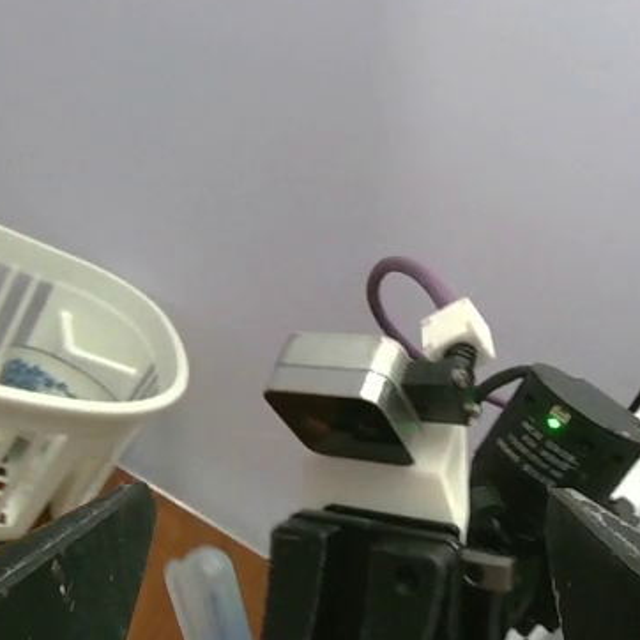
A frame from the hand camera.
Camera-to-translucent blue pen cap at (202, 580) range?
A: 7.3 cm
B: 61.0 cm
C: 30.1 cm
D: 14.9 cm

D

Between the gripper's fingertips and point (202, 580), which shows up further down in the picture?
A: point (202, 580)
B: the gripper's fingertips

A

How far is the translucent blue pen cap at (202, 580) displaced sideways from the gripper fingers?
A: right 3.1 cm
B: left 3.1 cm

B

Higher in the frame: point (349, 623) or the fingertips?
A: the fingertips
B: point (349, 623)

A

